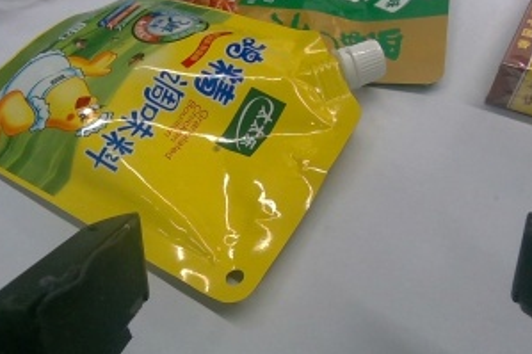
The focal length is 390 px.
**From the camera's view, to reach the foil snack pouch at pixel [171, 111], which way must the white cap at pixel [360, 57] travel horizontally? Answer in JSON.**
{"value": "left"}

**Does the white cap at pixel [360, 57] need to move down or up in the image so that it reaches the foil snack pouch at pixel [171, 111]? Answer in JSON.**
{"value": "down"}

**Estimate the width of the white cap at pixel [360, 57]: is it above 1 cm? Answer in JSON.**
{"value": true}

